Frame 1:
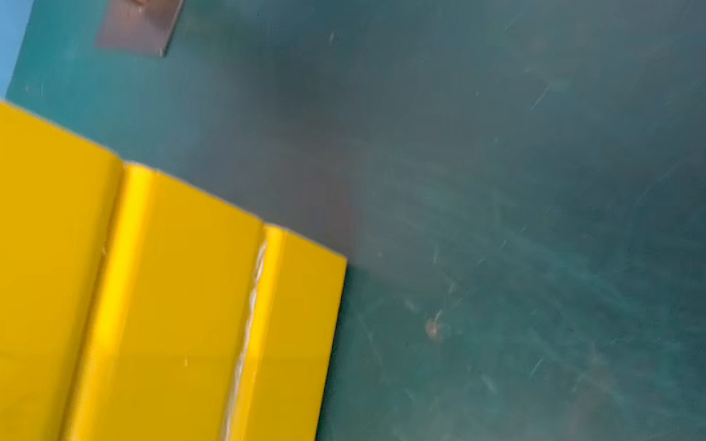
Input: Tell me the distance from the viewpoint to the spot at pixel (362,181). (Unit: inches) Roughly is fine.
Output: Around 12 inches.
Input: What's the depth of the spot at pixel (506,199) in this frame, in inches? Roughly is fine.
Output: Around 10 inches.
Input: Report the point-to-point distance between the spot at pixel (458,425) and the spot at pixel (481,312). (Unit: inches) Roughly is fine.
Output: Around 2 inches.
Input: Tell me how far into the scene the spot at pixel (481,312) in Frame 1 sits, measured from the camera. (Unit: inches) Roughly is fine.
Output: Around 9 inches.
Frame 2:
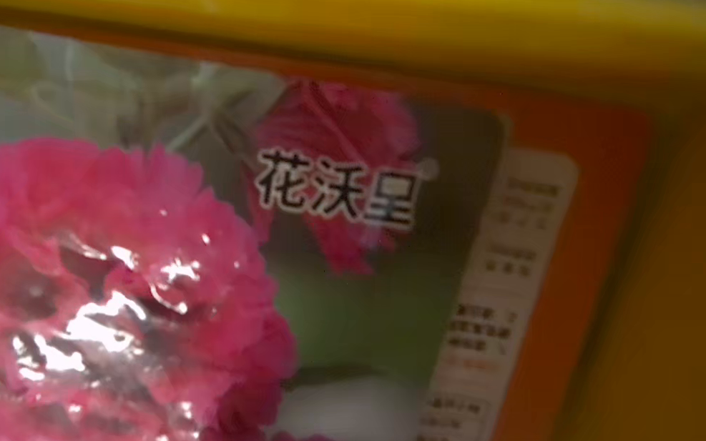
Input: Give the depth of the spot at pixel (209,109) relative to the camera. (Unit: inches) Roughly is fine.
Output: Around 3 inches.
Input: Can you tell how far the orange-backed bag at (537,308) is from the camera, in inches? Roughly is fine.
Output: Around 4 inches.
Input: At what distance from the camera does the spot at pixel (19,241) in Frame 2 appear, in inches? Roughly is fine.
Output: Around 3 inches.
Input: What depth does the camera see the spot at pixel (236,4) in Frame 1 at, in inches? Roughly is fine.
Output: Around 16 inches.
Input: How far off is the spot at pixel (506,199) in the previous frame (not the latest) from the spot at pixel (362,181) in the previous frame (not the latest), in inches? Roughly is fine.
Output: Around 3 inches.
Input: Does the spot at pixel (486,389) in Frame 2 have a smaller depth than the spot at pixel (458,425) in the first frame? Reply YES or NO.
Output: YES.
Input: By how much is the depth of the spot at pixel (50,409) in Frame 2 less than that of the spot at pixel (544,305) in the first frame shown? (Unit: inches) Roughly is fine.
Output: 6 inches.
